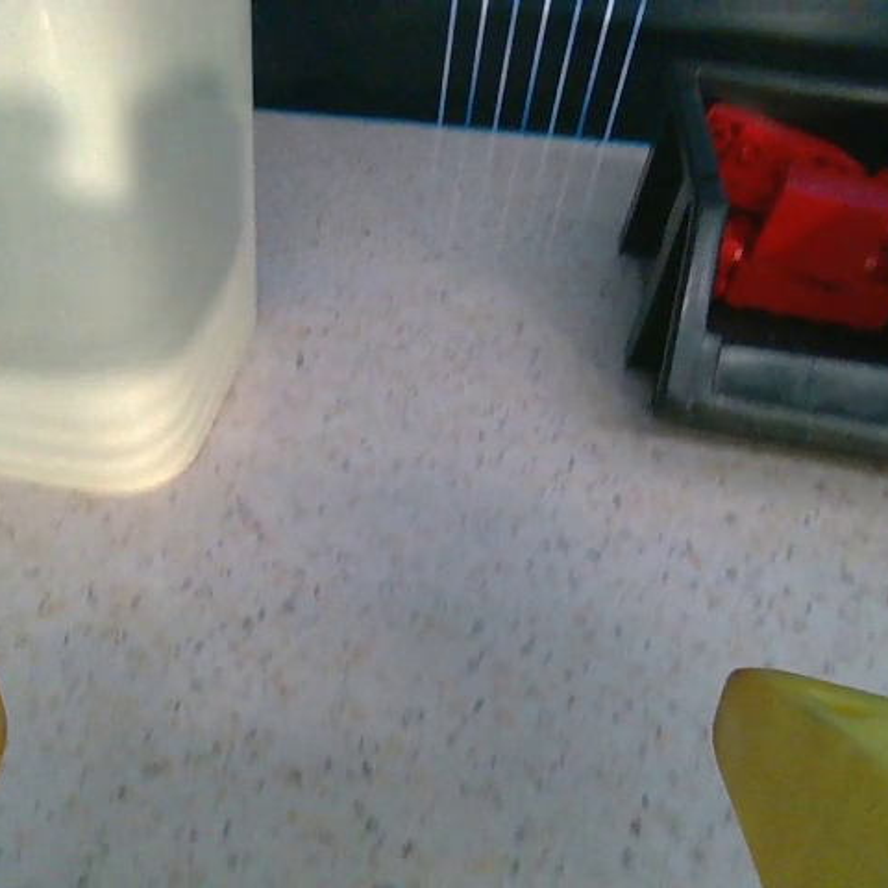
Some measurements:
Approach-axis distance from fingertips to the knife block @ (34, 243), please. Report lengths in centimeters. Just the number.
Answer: 10.0
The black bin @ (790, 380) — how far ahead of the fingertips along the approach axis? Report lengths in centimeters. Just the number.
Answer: 14.1
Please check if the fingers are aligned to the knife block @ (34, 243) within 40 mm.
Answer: no
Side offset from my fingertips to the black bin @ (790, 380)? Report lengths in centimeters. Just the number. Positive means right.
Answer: +13.4
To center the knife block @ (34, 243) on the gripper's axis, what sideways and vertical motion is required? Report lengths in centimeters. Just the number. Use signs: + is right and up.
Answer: [-7.5, +3.9]
